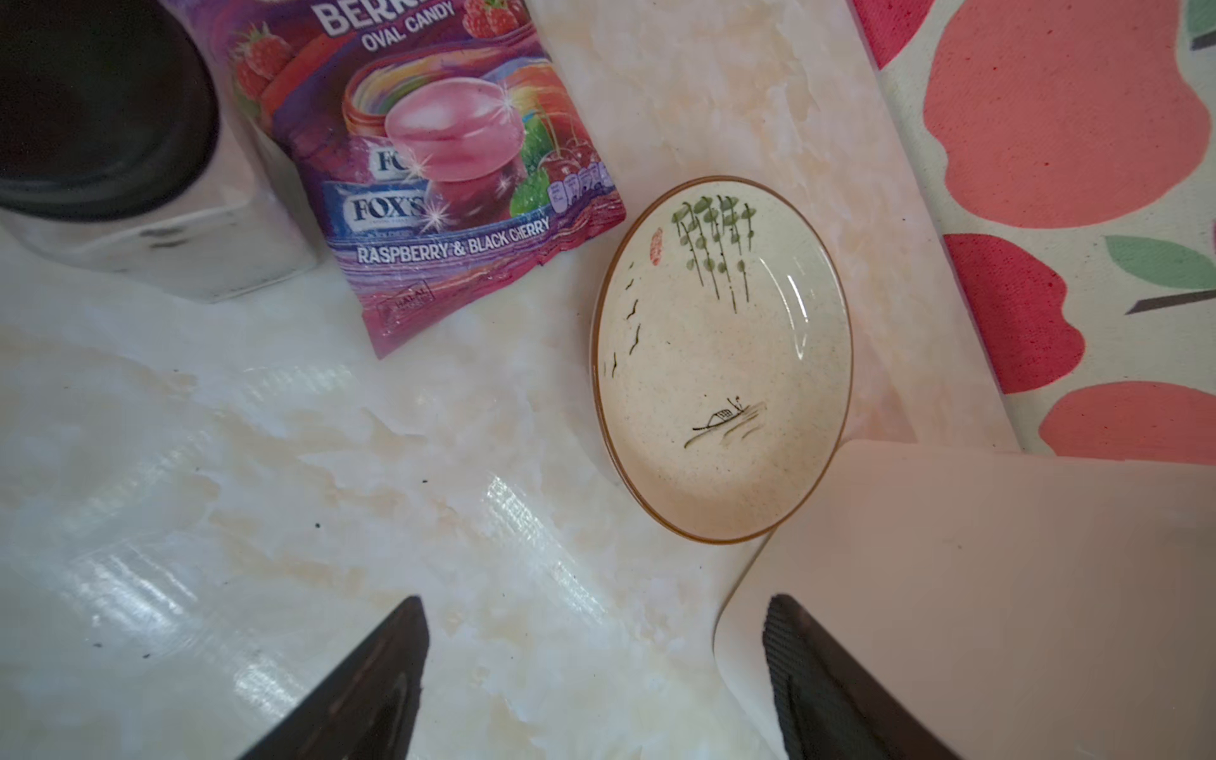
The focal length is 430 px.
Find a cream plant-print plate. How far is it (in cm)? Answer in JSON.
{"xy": [720, 362], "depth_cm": 24.8}
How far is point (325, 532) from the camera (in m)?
0.167
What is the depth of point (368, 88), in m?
0.145
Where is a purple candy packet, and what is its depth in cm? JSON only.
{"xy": [454, 166], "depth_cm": 15.8}
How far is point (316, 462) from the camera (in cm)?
16.5
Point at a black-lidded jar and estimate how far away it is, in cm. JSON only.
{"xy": [106, 131], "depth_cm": 6.6}
